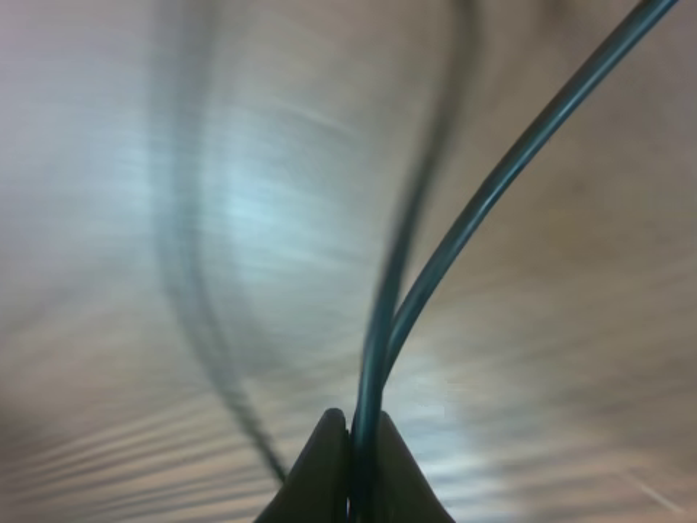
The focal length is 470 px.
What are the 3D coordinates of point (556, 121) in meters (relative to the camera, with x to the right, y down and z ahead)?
(0.046, -0.031, 0.103)

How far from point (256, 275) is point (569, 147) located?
94 mm

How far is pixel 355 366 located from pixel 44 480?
0.623 feet

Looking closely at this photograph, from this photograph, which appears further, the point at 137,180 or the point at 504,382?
the point at 137,180

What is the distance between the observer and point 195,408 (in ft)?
0.573

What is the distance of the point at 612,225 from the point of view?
4.11 inches

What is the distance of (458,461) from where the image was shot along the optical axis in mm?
138

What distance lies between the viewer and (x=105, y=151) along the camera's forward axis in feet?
0.511

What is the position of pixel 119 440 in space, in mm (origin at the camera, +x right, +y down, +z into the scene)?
(-96, 75, 198)

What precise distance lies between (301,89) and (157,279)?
3.30 inches

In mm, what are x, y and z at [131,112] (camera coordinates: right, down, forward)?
(-67, -46, 147)

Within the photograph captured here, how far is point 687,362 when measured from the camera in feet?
0.350

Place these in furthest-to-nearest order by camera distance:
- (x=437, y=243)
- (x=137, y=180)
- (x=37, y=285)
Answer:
1. (x=37, y=285)
2. (x=137, y=180)
3. (x=437, y=243)

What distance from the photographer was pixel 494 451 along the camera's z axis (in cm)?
13.2

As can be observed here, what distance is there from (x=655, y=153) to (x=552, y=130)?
21 mm

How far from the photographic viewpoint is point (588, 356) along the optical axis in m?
0.115

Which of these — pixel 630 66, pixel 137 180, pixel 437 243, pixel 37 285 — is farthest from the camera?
pixel 37 285

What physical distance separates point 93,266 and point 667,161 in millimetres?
179

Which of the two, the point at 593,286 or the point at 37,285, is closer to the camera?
the point at 593,286

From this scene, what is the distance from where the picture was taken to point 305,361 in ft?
0.488

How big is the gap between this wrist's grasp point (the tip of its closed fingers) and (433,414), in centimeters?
4.9

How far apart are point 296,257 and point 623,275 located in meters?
0.085

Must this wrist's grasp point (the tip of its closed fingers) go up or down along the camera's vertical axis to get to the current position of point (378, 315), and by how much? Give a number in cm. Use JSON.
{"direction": "up", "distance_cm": 1.9}

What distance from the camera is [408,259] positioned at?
126 millimetres

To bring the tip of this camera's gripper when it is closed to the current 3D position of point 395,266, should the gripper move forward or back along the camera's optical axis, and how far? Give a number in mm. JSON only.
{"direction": "forward", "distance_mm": 33}

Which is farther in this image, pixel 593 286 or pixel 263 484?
pixel 263 484

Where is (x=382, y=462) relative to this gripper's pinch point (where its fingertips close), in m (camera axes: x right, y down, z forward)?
(0.003, -0.005, -0.026)
